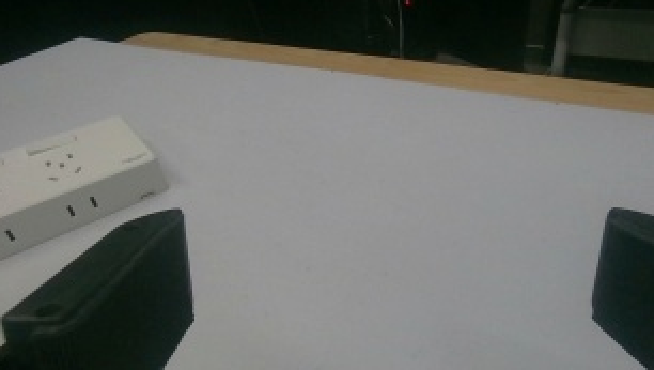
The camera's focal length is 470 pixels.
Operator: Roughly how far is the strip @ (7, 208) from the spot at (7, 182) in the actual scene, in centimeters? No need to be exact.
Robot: 3
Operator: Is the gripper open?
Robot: Yes, its two fingers are spread apart.
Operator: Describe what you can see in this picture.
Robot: A white power strip with several outlets sits at the left on a pale tabletop with a light wooden edge. Two dark gripper fingers reach in from the lower left and the right. The background beyond the table is mostly dark.
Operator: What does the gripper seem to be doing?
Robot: Nothing clear yet; it's open and empty
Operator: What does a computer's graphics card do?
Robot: It produces the images that are shown on the screen.
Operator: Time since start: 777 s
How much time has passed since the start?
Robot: 777 s
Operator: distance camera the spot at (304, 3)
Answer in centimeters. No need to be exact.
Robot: 166
